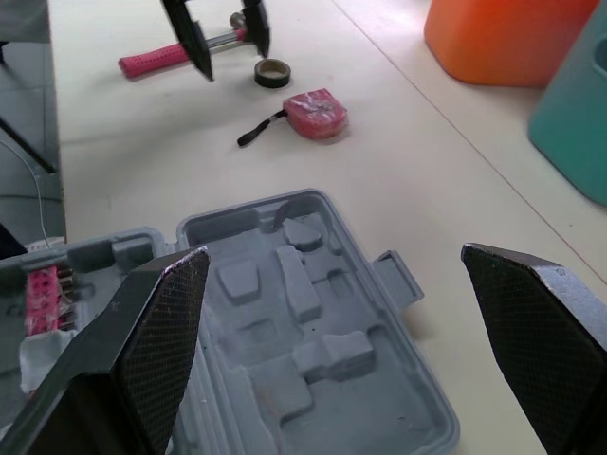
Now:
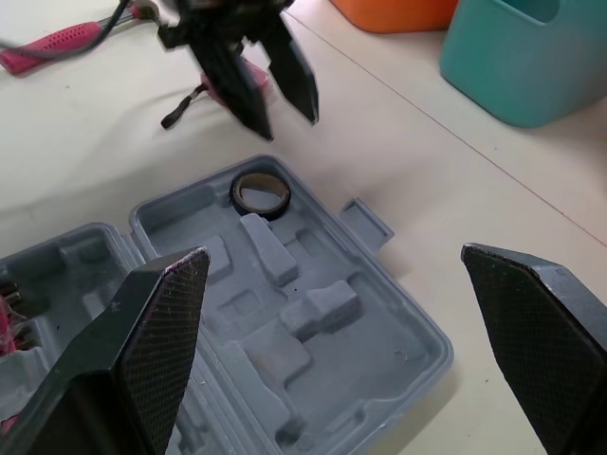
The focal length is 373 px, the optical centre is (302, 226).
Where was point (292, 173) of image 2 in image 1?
[337, 213]
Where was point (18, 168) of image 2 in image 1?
[100, 163]
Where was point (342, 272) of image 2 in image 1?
[364, 322]
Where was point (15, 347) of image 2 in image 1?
[57, 326]
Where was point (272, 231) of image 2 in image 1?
[304, 266]
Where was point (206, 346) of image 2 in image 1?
[215, 365]
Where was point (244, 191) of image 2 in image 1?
[287, 221]
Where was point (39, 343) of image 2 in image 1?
[76, 327]
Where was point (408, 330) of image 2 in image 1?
[417, 399]
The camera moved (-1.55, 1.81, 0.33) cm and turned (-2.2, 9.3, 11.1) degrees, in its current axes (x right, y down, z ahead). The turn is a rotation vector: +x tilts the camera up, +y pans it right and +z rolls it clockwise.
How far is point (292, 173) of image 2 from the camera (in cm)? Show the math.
In image 1: (337, 213)
Lens distortion: small
With the camera's turn undone = (337, 213) rotated by (2.2, -9.3, -11.1) degrees = (272, 198)
Shift in y = 198 - 173 = 25 px
Pixels from centre = 198 - 226 = -28 px
Depth = (focal length * move down - pixels from centre * move ahead) / shift = (373 * 1.81 - (-28) * 0.33) / 25 = (675.13 - (-9.24)) / 25 = 684.37 / 25 = 27.4 cm
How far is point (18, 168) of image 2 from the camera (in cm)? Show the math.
In image 1: (100, 163)
Lens distortion: small
With the camera's turn undone = (100, 163) rotated by (2.2, -9.3, -11.1) degrees = (1, 192)
Shift in y = 192 - 168 = 24 px
Pixels from centre = 192 - 226 = -34 px
Depth = (focal length * move down - pixels from centre * move ahead) / shift = (373 * 1.81 - (-34) * 0.33) / 24 = (675.13 - (-11.22)) / 24 = 686.35 / 24 = 28.6 cm
